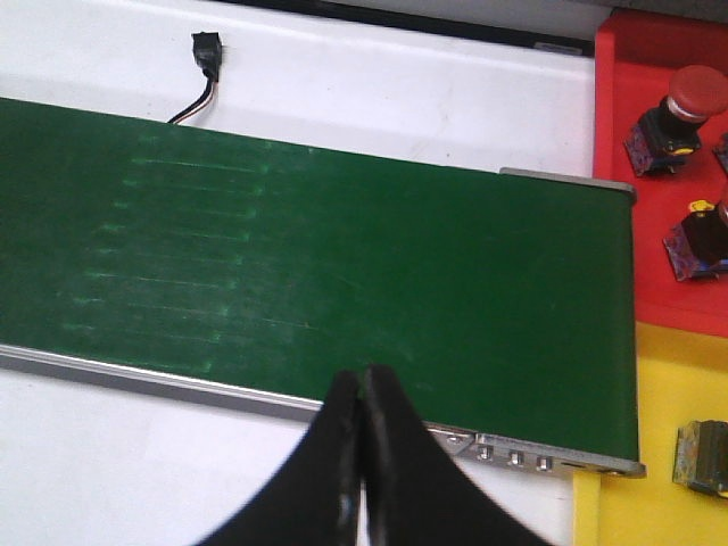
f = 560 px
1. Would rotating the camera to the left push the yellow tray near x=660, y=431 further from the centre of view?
yes
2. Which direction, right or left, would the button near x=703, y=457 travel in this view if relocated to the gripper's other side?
left
